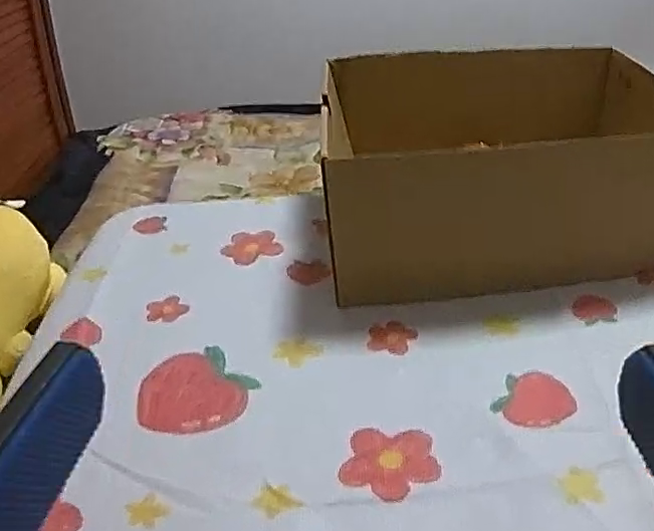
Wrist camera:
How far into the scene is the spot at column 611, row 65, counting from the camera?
roughly 0.56m
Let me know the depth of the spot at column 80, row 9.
roughly 2.06m
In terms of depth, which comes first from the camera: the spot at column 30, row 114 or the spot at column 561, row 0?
the spot at column 30, row 114
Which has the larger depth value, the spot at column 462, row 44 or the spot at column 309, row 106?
the spot at column 462, row 44
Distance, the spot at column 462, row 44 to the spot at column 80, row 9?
roughly 1.47m
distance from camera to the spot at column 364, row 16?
roughly 2.10m
